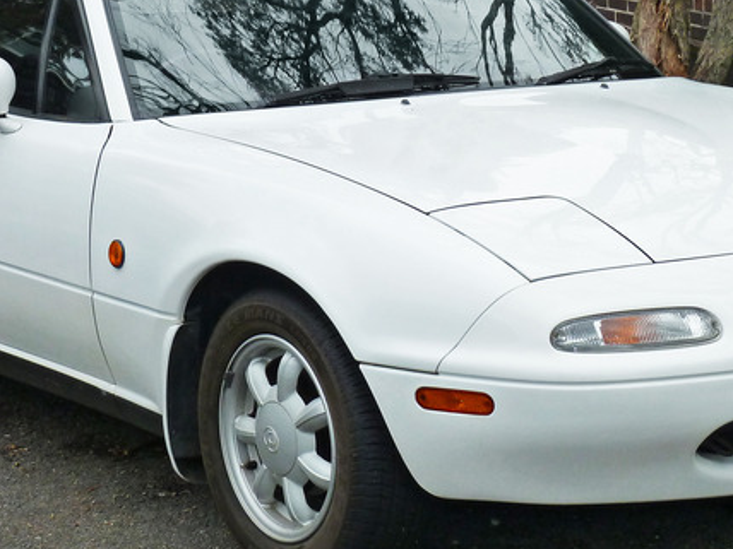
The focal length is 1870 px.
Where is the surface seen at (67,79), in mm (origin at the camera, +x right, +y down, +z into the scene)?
(-781, -510, 4904)

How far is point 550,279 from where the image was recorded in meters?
3.72

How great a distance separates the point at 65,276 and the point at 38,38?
0.79m

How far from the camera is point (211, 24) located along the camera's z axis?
192 inches

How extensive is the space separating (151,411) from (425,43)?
1.25 metres

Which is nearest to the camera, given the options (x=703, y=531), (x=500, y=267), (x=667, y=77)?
(x=500, y=267)

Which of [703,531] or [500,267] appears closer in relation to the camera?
[500,267]

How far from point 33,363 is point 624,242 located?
1841 millimetres

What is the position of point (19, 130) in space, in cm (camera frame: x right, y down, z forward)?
(-91, -38, 491)

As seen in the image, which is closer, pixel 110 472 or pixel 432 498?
pixel 432 498

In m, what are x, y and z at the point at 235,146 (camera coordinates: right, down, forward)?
(-0.31, -0.30, 4.41)

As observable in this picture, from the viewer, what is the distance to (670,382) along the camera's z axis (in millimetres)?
3664

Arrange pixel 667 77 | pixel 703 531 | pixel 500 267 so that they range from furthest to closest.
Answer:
pixel 667 77 > pixel 703 531 > pixel 500 267

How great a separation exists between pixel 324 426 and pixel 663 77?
186 cm

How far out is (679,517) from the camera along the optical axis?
4585 millimetres

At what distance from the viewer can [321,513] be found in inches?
160

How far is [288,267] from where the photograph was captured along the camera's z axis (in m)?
3.99

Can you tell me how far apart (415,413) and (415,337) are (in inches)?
6.1

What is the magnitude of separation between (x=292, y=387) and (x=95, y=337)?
0.74 metres

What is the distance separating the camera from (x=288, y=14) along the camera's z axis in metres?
4.95

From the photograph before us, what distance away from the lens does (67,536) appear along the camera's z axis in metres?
4.63

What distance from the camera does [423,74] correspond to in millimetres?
4935

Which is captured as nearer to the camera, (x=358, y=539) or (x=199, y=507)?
(x=358, y=539)
